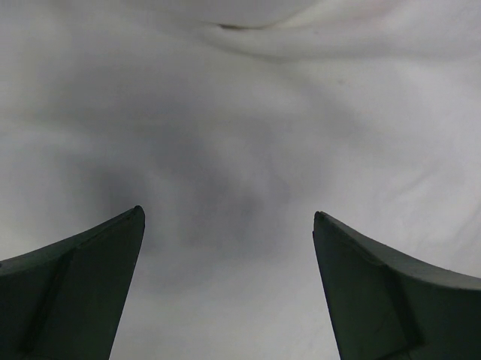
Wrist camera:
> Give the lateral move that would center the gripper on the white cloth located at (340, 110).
2.5 inches right, approximately.
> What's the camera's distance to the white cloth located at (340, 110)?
The depth is 6.8 inches.
